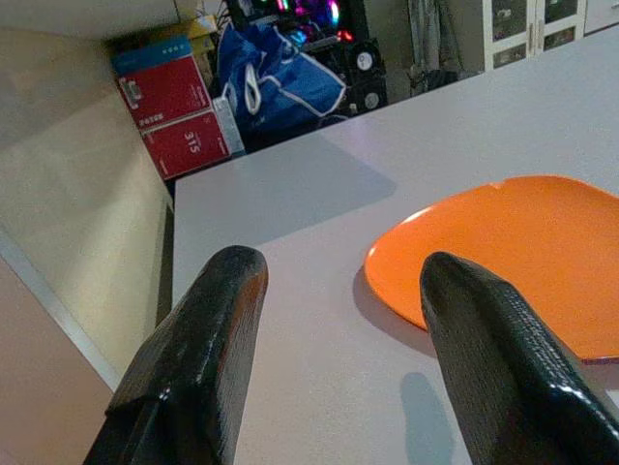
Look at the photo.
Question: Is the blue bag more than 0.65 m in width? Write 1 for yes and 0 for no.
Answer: 0

